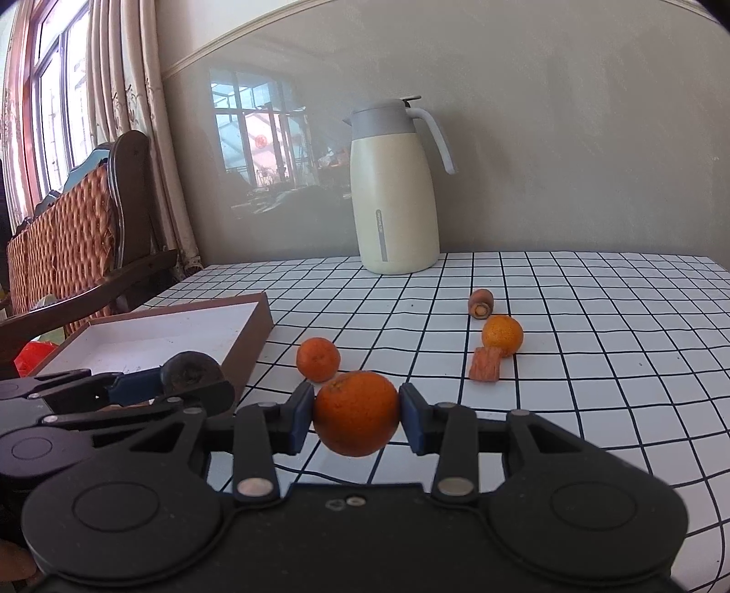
Can you tell me whether the spot at pixel (147, 255) or the spot at pixel (489, 61) is closer to the camera?
The spot at pixel (489, 61)
What's the distance to the spot at pixel (286, 444) from the camera position?
9.2 centimetres
Which one is more distant from the lens: the spot at pixel (101, 366) or the spot at pixel (86, 181)?
The spot at pixel (86, 181)
How much distance separates the camera from the spot at pixel (211, 112)?
65.5 centimetres
Can you estimate how far the spot at pixel (86, 181) is from the spot at pixel (489, 61)?
100.3 centimetres
Give the depth of the spot at pixel (501, 341) relative to the camera.
27.8 centimetres
